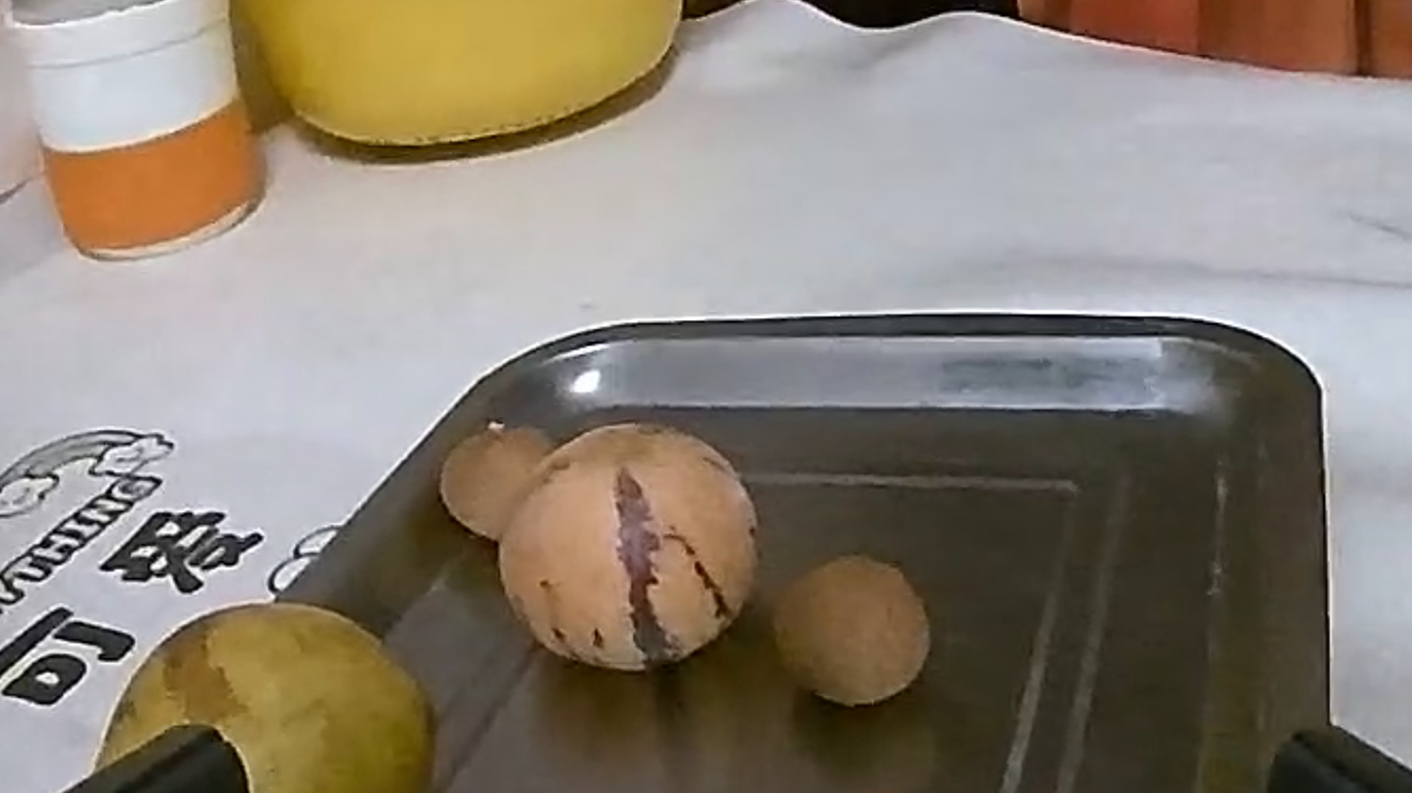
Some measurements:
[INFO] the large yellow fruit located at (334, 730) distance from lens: 22.6 centimetres
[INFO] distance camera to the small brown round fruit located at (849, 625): 27.3 centimetres
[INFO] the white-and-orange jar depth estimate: 49.6 centimetres
